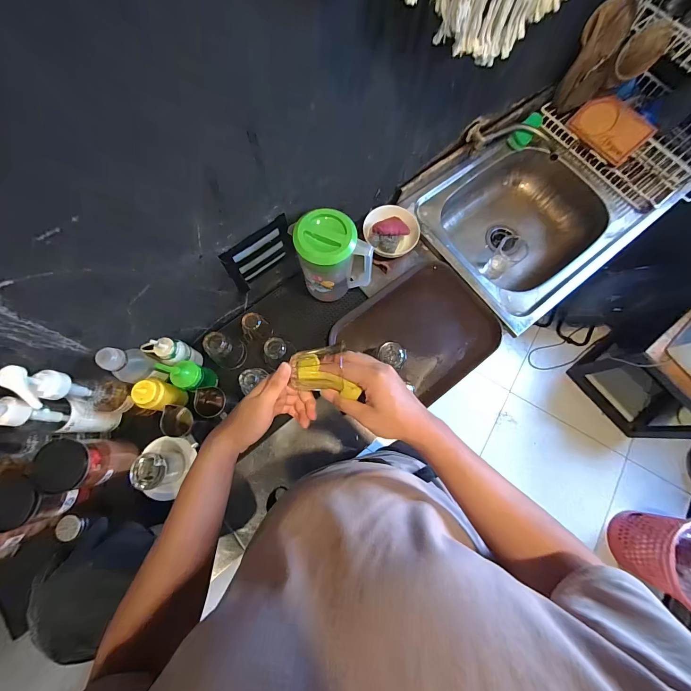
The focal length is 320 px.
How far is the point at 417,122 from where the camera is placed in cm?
67.4

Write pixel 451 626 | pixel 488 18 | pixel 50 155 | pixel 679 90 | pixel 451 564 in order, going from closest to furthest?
pixel 451 626, pixel 451 564, pixel 50 155, pixel 488 18, pixel 679 90

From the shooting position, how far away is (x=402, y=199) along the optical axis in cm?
87.5

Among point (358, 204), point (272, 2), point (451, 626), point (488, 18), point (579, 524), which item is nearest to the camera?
point (451, 626)

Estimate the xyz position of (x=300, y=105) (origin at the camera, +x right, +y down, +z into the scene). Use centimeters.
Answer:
(-6.4, -34.2, 45.5)

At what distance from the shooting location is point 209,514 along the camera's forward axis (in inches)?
15.24

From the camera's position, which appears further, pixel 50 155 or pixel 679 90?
pixel 679 90

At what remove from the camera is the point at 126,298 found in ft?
1.743

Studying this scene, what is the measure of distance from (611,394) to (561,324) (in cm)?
37.4

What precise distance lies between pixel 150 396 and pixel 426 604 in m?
0.619

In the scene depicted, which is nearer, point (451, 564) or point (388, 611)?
point (388, 611)

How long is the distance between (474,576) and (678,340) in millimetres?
1391

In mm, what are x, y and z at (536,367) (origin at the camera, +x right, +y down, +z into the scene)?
(917, 107, 1529)

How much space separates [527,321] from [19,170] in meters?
0.934

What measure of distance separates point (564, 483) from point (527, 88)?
4.968 ft

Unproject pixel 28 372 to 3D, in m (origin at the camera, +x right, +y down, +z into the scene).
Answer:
(-0.455, 0.039, 0.458)

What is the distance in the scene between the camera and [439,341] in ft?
2.811

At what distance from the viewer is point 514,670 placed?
17.4cm

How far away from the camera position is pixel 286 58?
1.312 ft

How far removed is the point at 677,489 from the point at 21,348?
2150 millimetres

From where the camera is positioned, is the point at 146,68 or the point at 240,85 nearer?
the point at 146,68

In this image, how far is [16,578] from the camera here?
67.0cm

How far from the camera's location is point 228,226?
55.6 cm
